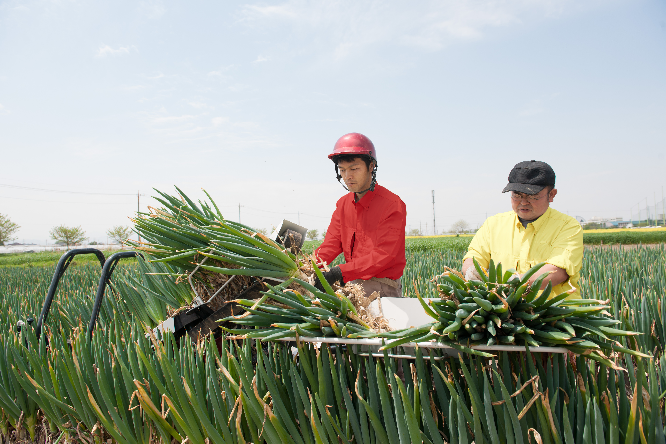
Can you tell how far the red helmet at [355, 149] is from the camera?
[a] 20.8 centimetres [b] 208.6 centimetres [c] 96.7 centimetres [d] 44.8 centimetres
b

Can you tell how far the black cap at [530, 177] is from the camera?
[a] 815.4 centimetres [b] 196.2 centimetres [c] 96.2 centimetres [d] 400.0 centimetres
b

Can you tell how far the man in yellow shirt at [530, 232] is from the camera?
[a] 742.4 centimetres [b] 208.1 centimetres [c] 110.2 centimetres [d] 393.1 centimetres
b

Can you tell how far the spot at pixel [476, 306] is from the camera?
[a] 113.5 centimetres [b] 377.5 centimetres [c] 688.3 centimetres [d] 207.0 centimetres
a

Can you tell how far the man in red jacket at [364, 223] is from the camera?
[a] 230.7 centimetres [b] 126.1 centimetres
a

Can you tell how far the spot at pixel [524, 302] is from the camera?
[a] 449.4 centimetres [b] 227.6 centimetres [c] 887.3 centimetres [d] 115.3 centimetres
d

